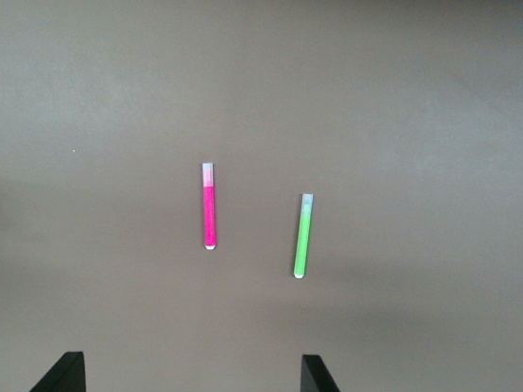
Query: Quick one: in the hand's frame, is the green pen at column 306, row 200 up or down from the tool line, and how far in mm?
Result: Up 58 mm
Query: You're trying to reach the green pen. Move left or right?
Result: Right
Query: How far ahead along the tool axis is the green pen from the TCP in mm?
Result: 402 mm
